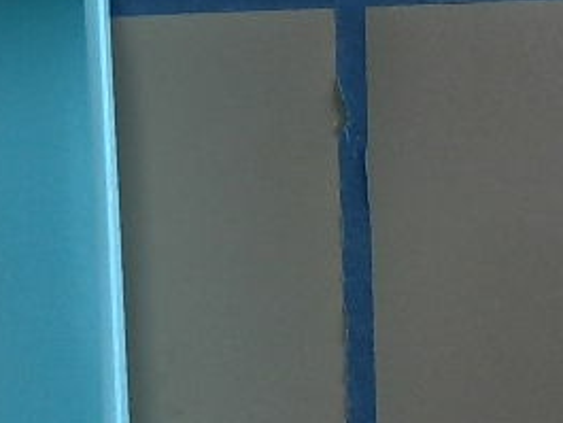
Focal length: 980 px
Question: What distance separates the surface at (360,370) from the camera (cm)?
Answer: 34.5 cm

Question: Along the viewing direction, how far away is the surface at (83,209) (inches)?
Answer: 13.0 in

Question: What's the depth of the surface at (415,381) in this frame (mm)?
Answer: 346 mm

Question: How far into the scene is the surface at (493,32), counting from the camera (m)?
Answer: 0.330 m

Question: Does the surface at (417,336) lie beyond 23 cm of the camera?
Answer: yep

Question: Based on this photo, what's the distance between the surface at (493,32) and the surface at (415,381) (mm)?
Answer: 121 mm

